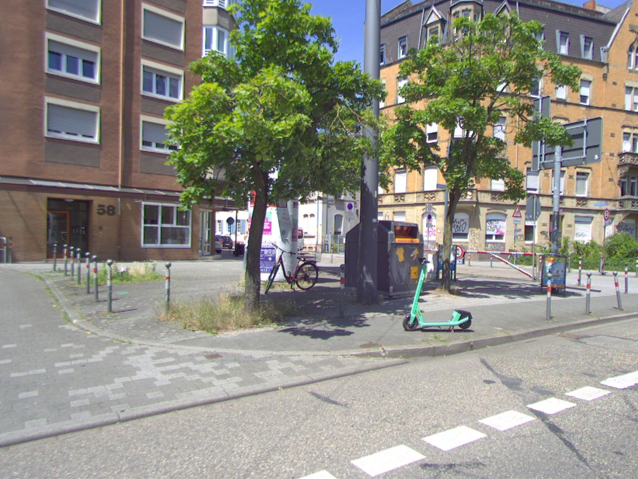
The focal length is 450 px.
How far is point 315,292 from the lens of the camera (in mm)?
11285

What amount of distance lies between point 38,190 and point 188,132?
47.8ft

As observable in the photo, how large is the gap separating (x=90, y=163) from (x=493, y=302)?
63.1 ft

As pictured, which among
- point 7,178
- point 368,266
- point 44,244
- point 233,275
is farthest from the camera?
point 44,244

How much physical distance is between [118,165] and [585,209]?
32150mm

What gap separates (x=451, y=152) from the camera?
12193 mm

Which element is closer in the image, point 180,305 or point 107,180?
point 180,305

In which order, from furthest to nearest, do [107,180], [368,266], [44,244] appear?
[44,244]
[107,180]
[368,266]

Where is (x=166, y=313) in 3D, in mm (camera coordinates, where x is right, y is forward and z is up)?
(-2599, 7887, -1217)

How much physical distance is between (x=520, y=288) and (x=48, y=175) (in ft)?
65.5

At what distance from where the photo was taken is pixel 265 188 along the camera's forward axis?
9.90 metres

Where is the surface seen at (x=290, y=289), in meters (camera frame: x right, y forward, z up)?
(-0.70, 11.53, -1.23)

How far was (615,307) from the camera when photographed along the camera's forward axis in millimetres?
10356

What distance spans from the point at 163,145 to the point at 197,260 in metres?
17.1

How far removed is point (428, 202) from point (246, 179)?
83.2ft

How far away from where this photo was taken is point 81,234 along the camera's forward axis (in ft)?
73.8

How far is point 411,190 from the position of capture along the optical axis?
34157 millimetres

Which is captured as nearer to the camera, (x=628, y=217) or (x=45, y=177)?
(x=45, y=177)

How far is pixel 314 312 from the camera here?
855cm

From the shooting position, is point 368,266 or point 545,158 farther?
point 545,158

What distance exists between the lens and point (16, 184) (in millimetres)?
19831

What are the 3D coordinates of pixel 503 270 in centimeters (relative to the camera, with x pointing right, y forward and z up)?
(932, 2212, -151)

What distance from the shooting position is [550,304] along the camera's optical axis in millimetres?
10362
